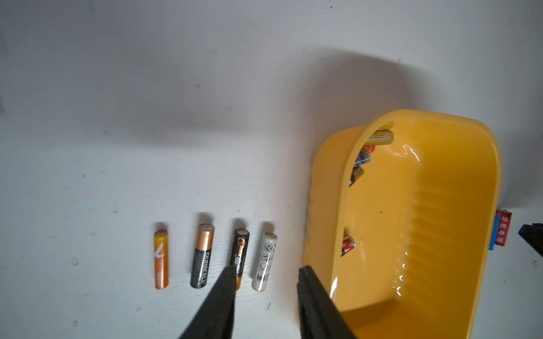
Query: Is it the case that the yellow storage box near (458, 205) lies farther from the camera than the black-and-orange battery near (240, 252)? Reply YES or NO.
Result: YES
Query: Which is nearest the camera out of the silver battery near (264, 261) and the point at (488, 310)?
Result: silver battery near (264, 261)
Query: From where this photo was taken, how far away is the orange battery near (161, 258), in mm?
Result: 152
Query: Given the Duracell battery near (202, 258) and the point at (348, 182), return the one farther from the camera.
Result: Duracell battery near (202, 258)
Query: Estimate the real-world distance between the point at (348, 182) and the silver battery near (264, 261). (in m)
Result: 0.103
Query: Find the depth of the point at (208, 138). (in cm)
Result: 15.9
